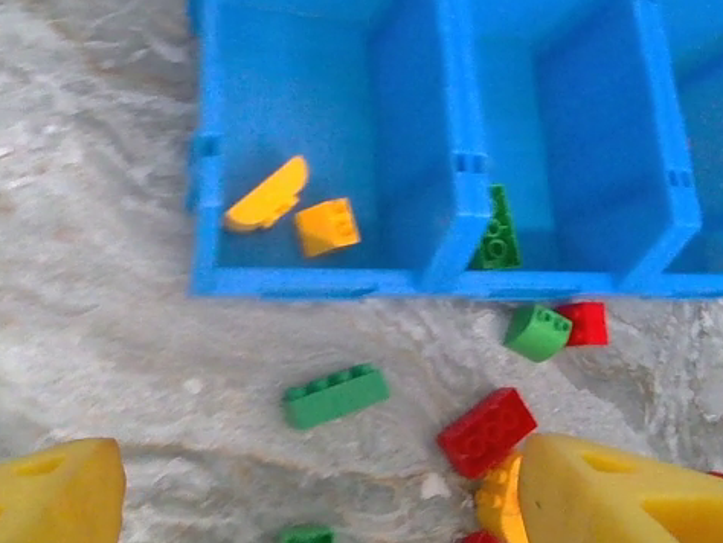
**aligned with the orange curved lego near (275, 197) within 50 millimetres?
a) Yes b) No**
b

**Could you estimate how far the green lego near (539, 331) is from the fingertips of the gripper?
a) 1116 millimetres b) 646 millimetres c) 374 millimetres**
c

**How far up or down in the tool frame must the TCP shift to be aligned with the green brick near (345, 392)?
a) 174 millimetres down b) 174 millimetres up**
a

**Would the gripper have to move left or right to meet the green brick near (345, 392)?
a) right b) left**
a

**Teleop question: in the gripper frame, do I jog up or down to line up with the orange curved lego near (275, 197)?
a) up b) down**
b

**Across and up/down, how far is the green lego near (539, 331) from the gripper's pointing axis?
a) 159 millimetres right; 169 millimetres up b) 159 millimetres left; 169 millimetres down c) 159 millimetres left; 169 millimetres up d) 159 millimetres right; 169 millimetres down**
d

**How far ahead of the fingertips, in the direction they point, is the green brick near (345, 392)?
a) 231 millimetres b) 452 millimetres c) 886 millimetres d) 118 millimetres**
a

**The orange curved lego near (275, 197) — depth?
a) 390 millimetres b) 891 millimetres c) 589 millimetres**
a

